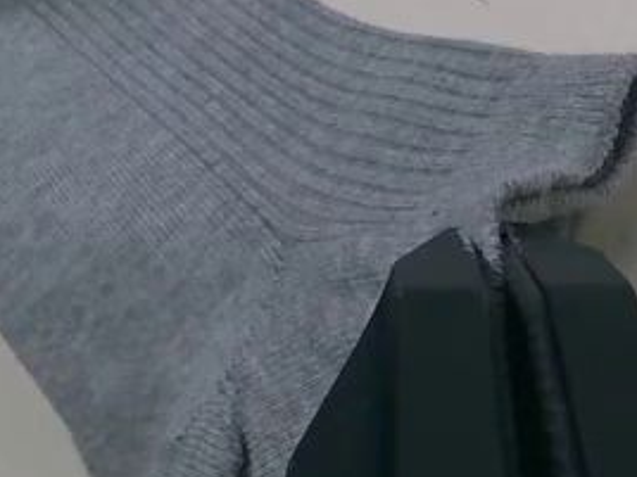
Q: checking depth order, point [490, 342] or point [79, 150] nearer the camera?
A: It's point [490, 342].
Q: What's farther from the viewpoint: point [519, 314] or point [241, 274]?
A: Point [241, 274] is further.
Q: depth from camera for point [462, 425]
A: It's roughly 6.4 cm from the lens.
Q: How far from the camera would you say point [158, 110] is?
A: Estimated at 16.7 cm.
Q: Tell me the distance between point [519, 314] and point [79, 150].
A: I'd say 11.3 cm.
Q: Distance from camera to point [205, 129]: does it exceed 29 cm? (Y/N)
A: N
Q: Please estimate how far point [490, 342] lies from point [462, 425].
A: Looks like 0.8 cm.
